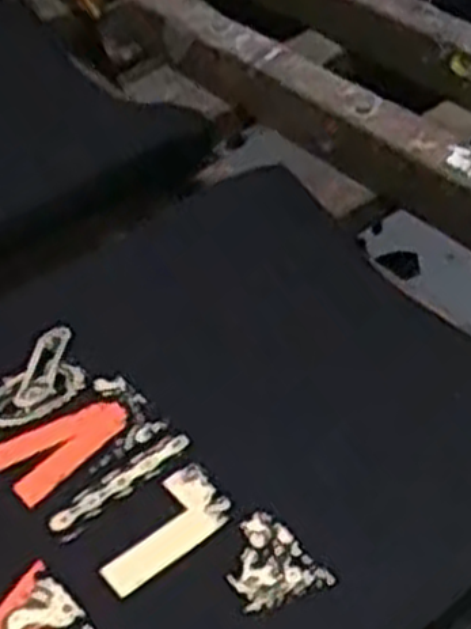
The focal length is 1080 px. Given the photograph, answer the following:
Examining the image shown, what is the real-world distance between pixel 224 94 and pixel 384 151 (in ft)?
0.787

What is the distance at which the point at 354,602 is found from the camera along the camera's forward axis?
0.575 metres

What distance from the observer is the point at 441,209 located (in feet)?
2.730

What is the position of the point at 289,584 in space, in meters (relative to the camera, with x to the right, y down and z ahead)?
(0.030, 0.147, 0.591)

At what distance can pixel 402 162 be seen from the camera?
0.831 m

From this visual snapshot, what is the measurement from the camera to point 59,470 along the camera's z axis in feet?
2.217

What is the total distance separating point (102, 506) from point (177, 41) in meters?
0.530

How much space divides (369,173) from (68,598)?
41.5 cm

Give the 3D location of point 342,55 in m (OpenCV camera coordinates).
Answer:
(0.106, -0.255, 1.059)

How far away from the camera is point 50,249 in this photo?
0.871 metres

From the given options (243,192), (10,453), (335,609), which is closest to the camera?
(335,609)

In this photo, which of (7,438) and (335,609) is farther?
(7,438)

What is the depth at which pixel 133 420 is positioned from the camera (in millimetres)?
697

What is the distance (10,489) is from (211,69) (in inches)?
18.49

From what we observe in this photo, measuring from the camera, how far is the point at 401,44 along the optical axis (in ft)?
3.369

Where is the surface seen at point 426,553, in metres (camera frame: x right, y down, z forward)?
(0.104, 0.129, 0.583)

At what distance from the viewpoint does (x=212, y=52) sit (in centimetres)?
96.2

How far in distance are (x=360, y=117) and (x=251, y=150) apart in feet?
0.742

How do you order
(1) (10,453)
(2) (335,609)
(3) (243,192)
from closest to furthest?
1. (2) (335,609)
2. (1) (10,453)
3. (3) (243,192)

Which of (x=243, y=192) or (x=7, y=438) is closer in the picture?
(x=7, y=438)

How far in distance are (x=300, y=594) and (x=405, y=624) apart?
0.203ft

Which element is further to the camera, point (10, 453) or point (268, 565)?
point (10, 453)

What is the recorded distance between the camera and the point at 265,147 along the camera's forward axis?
106.3cm
